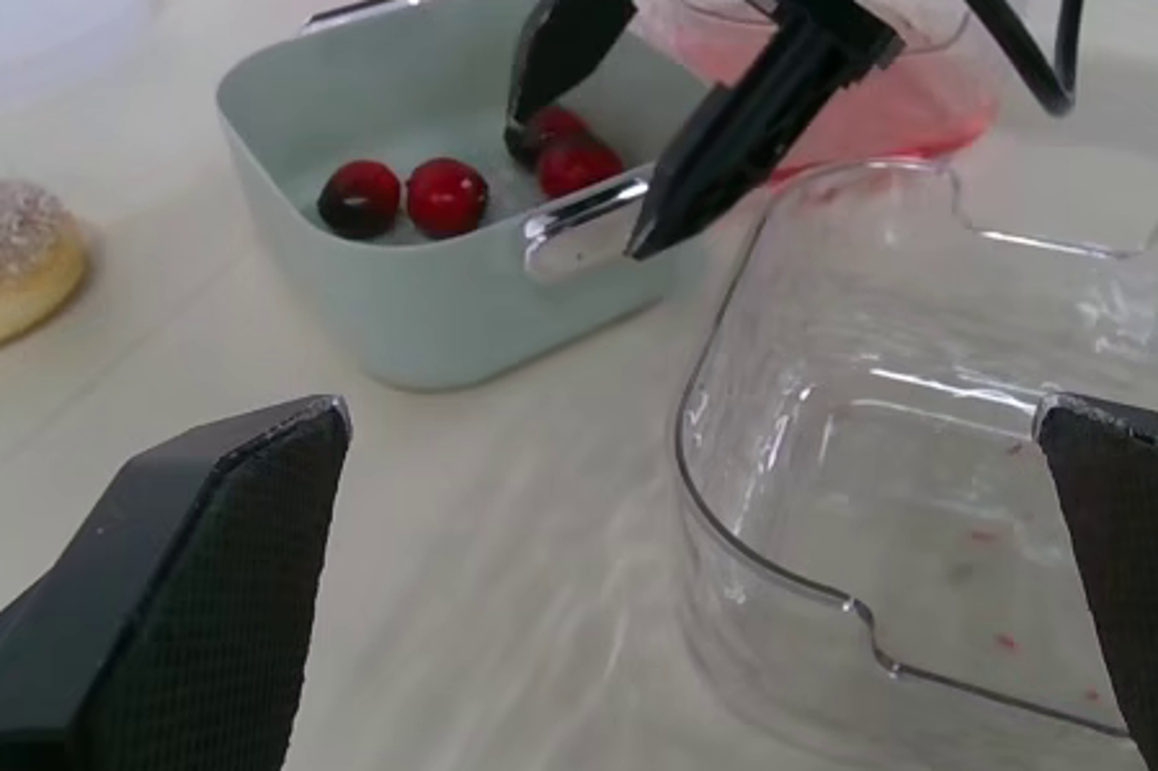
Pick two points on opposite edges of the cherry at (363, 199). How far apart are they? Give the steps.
Actual size ≈ 3.0 cm
Edges: (318, 199), (401, 199)
Size in the image = 401 - 318 = 83 px
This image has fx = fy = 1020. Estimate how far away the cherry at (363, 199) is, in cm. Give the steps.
Depth = focal length × actual size / size in the image = 1020 × 3.0 / 83 = 36.9 cm
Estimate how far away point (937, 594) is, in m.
0.26
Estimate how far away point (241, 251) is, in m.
0.37
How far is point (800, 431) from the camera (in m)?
0.30
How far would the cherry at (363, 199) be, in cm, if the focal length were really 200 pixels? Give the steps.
Depth = focal length × actual size / size in the image = 200 × 3.0 / 83 = 7.2 cm
